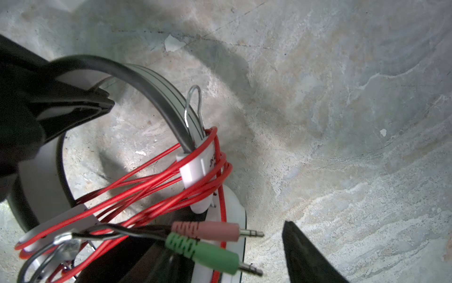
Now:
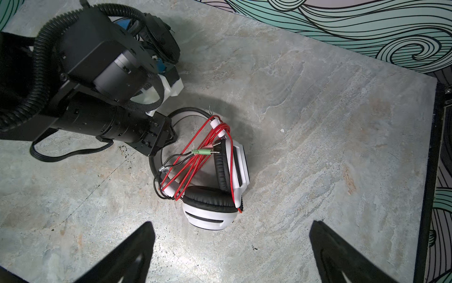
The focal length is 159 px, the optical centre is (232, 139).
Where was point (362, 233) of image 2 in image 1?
out of view
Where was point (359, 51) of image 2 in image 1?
out of view
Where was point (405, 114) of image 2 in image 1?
out of view
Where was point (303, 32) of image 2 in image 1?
out of view
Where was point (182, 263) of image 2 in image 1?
out of view
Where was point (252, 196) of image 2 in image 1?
hidden
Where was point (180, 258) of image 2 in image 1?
out of view
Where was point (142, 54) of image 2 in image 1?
moved
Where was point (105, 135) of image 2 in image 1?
moved
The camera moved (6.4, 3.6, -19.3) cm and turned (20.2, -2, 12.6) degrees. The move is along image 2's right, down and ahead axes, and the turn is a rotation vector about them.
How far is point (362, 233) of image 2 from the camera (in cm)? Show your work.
Same point in image 1: out of view, so can't triangulate
Depth by eye: about 31.9 cm
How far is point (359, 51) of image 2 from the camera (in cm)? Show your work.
Same point in image 1: out of view, so can't triangulate
Depth by eye: about 41.2 cm
